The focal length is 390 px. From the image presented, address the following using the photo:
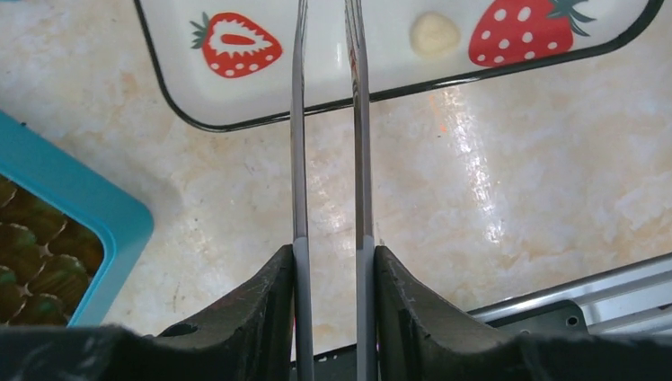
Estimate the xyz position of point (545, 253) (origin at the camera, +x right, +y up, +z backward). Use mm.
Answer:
(175, -53, -315)

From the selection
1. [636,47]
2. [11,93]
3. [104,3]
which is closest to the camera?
[636,47]

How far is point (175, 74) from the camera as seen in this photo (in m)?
0.30

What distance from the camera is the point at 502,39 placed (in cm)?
27.5

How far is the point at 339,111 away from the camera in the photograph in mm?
303

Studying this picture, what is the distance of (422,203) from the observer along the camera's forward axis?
0.32 m

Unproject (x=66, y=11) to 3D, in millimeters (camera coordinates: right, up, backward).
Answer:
(-206, 137, -304)

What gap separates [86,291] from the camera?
0.961 feet

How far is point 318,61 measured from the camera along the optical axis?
0.29m

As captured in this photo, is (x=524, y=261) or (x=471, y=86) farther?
(x=524, y=261)

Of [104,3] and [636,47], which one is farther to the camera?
[104,3]

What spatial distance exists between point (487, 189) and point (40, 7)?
37.5 centimetres

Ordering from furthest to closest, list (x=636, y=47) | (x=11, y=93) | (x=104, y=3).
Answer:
(x=11, y=93) → (x=104, y=3) → (x=636, y=47)

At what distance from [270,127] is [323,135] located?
43 millimetres

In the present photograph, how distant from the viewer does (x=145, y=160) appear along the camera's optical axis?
0.33 m

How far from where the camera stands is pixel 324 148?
31.1cm

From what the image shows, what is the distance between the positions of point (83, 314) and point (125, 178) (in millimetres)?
113

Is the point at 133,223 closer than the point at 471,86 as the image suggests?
No

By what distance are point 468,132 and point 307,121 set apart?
12.5 cm

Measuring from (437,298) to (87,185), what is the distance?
31.3cm

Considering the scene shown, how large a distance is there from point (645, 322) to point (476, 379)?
38.3 centimetres

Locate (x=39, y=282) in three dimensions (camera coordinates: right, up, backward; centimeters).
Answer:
(-23.9, -7.4, -31.5)

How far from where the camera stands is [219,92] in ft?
1.00
